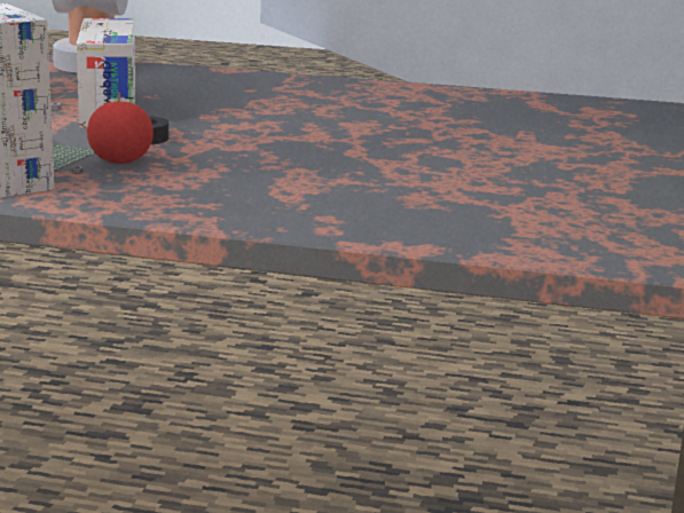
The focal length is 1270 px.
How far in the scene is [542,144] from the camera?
1.426 meters

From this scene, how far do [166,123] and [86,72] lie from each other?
0.111m

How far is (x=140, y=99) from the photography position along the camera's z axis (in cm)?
157.1

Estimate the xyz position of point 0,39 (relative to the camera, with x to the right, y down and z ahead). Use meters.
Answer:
(-0.306, -0.195, 1.127)

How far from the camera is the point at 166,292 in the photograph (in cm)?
294.6

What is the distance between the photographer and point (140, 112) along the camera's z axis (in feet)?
4.198

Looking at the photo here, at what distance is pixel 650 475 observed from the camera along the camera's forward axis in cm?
223.3

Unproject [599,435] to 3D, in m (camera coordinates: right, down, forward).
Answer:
(0.476, 0.331, 2.365)

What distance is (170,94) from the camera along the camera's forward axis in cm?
160.0

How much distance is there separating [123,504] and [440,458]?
0.568 m

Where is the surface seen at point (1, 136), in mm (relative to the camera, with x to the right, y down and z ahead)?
(-313, -110, 1155)

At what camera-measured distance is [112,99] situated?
1.419 meters

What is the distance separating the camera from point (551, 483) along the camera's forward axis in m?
2.192

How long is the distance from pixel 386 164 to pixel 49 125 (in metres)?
0.355

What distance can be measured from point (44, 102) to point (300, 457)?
3.933 ft

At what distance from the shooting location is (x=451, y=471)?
2.218 meters
